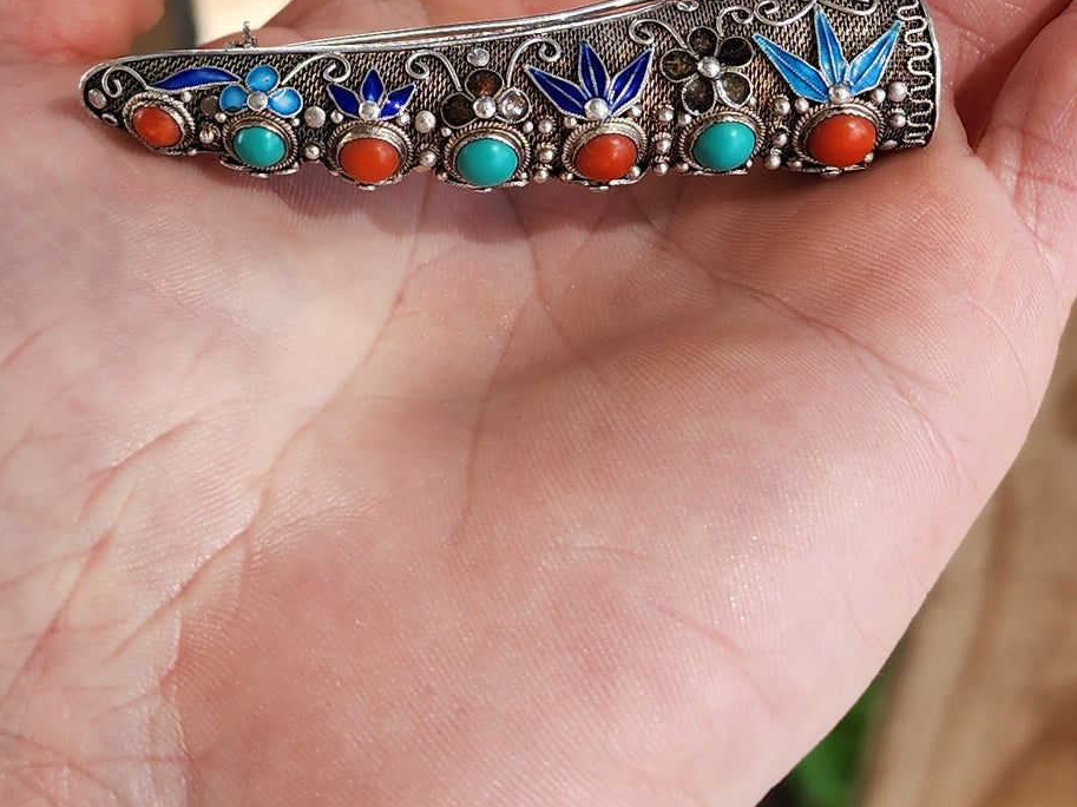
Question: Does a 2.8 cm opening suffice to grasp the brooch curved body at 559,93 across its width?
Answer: yes

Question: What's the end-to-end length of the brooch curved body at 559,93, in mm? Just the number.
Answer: 73

